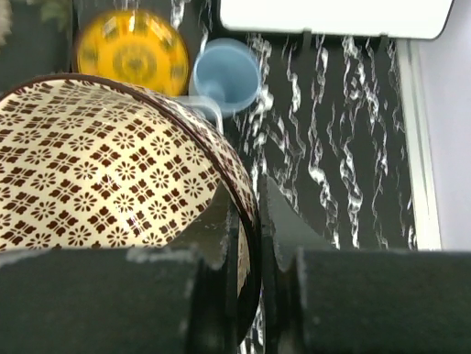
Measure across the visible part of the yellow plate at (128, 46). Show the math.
True size ≈ 13.7 cm
Edges: (82, 33), (188, 61)
Size in pixels = √((188 - 82)² + (61 - 33)²) = 110 px
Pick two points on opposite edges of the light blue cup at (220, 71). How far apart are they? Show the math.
True size ≈ 8.0 cm
Edges: (198, 56), (256, 96)
Size in pixels = √((256 - 198)² + (96 - 56)²) = 70 px
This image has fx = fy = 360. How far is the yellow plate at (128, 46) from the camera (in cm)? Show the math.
Depth = focal length × true size / size in pixels = 360 × 13.7 / 110 = 44.8 cm
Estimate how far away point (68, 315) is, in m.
0.03
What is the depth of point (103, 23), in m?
0.46
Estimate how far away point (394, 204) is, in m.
0.59
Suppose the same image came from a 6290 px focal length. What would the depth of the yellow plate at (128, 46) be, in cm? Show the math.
Depth = focal length × true size / size in pixels = 6290 × 13.7 / 110 = 783.4 cm
